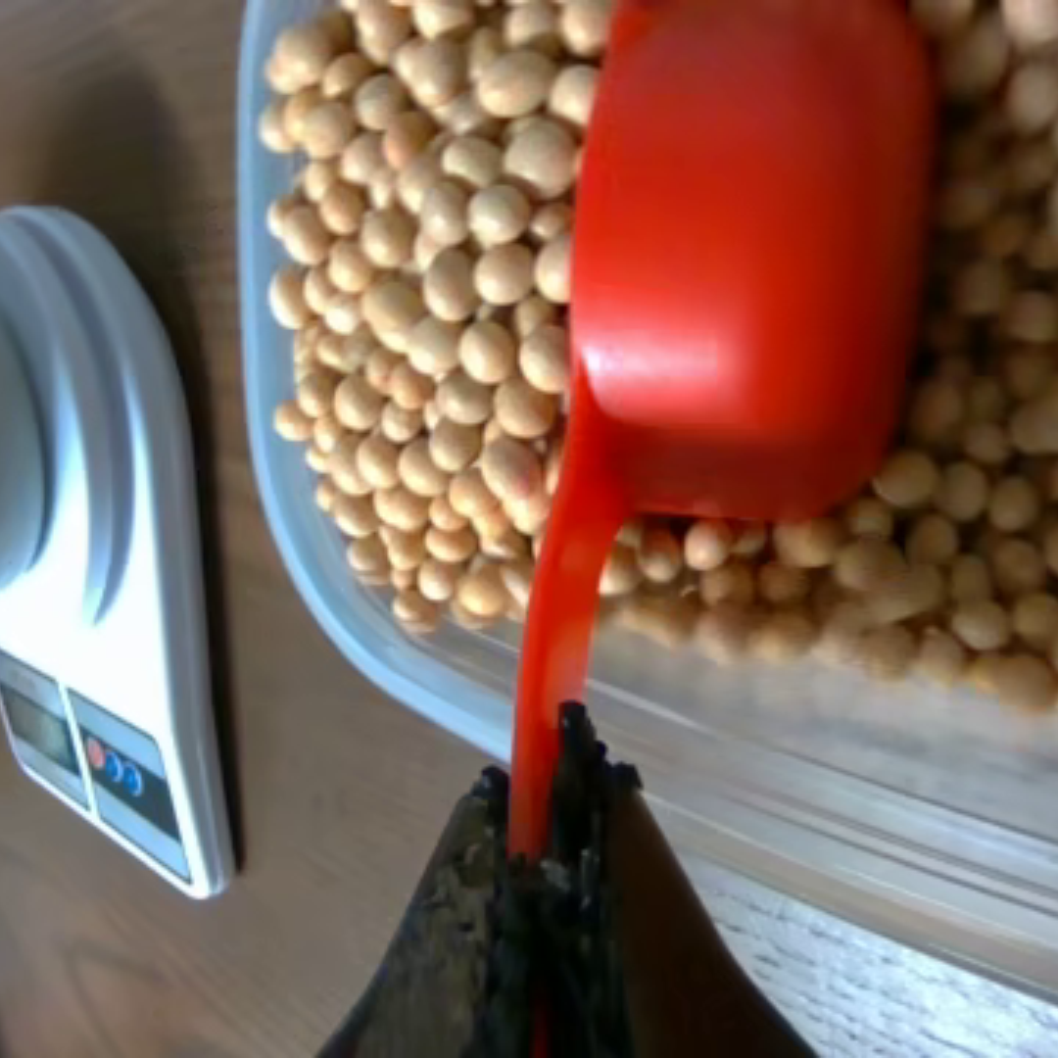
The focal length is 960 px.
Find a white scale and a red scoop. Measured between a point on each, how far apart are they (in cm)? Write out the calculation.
White scale: pixel (95, 642), depth: about 30.7 cm
Red scoop: pixel (786, 130), depth: about 8.6 cm
Offset across the image: about 17.7 cm
Depth offset = 30.7 - 8.6 = 22.1 cm
Total distance = sqrt(offset across the image^2 + depth offset^2) = sqrt(17.7^2 + 22.1^2) = 28.3 cm
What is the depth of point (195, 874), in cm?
30.5
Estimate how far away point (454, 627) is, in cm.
12.8
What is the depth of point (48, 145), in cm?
32.7
